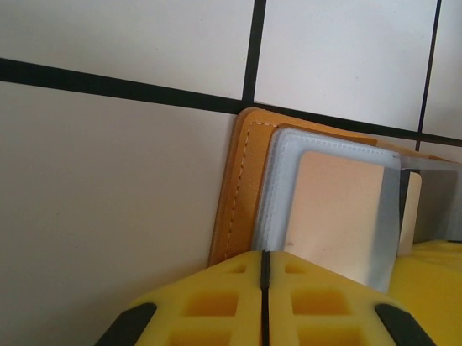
Would the gripper have to move left or right to meet the pale credit card at (338, 212)? -> right
How far must the jaws travel forward to reach the level of the pale credit card at (338, 212)? (Unit: cm) -> 1.7
